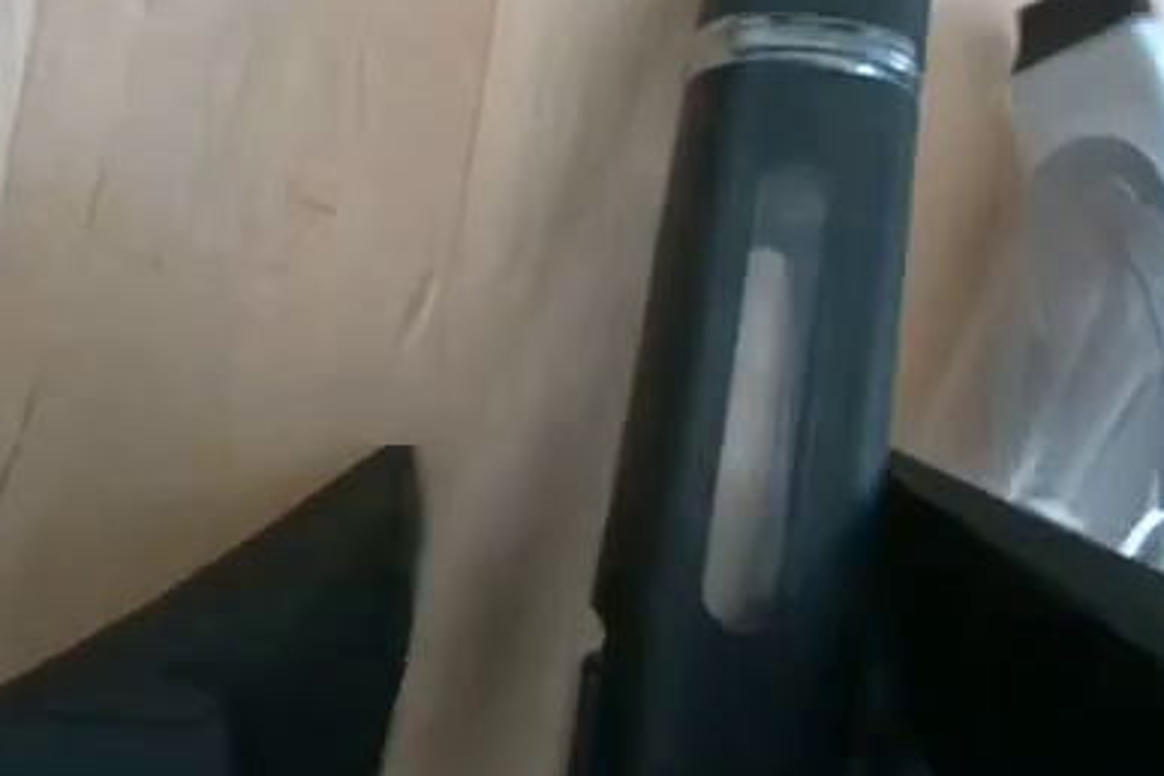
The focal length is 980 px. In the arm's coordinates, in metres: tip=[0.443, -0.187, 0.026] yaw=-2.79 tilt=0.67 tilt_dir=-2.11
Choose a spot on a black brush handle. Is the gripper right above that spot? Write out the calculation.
Black brush handle: at (774, 338)
Where the gripper would land: (620, 497)
Gap right in the image ≈ 0.001 m
Gap up in the image ≈ 0.017 m
Image right, in the arm's axes = (cos(yaw), sin(yaw)) = (cos(-2.79), sin(-2.79)) = (-0.939, -0.344)
Image up, in the arm's axes = (-sin(yaw), cos(yaw)) = (0.344, -0.939)
Move = gap right * image right + gap up * image up = 0.001 * (-0.939, -0.344) + 0.017 * (0.344, -0.939) = (0.005, -0.016) m
Target = tip + move = (0.443, -0.187) + (0.005, -0.016) = (0.448, -0.203) m
Distance to move = sqrt(0.005^2 + (-0.016)^2) = 0.017 m
Lined up (within 0.02 m)? 0.017 < 0.02, so yes
